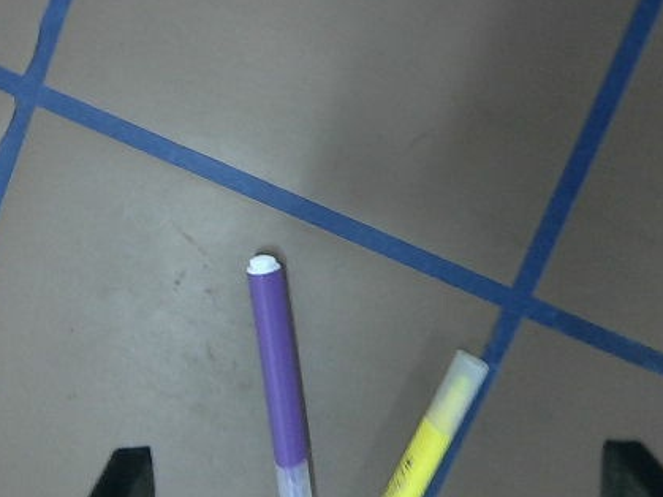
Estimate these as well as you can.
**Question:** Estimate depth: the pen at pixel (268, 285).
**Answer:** 13.1 inches, roughly.

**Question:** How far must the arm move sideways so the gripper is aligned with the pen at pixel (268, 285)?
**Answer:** 1.4 inches to the left to line up with the pen at pixel (268, 285).

